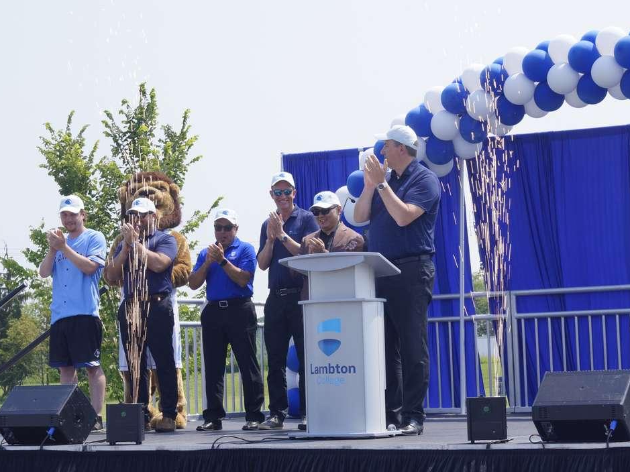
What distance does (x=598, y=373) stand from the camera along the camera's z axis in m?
4.85

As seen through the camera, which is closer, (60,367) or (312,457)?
(312,457)

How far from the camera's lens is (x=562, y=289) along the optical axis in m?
9.22

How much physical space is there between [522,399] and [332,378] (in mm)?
4518

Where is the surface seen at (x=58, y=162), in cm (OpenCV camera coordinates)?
(-462, -132, 1840)

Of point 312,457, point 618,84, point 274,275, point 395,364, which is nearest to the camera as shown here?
point 312,457

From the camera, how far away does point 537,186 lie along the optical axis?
966cm

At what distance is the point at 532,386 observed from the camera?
9666 mm

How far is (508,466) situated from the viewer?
4.61m

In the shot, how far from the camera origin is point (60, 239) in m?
6.70

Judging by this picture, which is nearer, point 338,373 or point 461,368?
point 338,373

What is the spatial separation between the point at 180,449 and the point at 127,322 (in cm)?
184

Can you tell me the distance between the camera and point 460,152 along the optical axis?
9.04 meters

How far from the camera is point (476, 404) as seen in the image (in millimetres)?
4860

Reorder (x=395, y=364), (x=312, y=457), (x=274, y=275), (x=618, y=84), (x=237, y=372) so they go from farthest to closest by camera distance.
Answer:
1. (x=237, y=372)
2. (x=618, y=84)
3. (x=274, y=275)
4. (x=395, y=364)
5. (x=312, y=457)

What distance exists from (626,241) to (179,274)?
4.36 metres

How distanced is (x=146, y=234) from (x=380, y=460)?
2.91 metres

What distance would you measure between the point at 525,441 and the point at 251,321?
268 cm

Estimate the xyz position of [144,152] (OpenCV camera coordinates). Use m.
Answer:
(-2.95, -1.45, 17.66)

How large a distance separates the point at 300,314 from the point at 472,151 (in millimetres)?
2846

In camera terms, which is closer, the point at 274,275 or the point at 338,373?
the point at 338,373

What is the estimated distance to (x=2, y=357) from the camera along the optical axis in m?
47.4

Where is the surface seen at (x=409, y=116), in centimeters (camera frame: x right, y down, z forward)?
(85, -107, 915)
